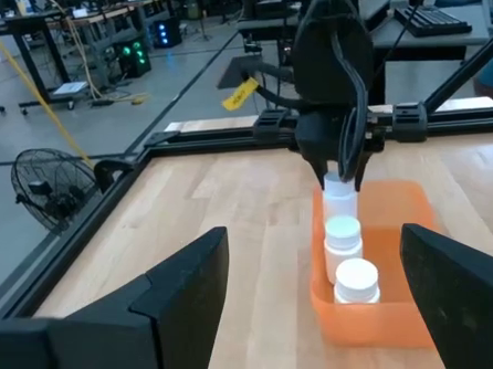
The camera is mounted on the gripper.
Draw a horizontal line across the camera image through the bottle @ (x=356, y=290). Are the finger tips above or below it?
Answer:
In the camera image, the finger tips are above the bottle @ (x=356, y=290).
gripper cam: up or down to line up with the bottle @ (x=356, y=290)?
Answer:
Down, in the image.
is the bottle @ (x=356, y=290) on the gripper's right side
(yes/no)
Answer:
Yes.
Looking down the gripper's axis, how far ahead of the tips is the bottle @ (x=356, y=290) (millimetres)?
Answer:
159 millimeters or so.
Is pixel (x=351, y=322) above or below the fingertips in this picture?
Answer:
Pixel (x=351, y=322) appears below the fingertips in the picture.
